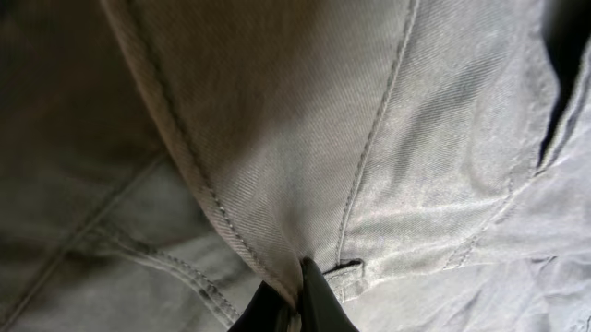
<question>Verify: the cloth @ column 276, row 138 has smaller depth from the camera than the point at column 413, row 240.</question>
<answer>Yes</answer>
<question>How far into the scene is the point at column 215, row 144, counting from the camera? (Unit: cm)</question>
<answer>It's about 8.8 cm away.</answer>
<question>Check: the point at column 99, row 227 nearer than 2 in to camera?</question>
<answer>No</answer>
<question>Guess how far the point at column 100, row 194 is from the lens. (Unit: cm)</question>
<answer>It's roughly 8.4 cm from the lens.</answer>
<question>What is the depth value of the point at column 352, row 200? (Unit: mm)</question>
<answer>About 117 mm.</answer>
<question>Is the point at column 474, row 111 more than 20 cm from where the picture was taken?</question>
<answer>No</answer>
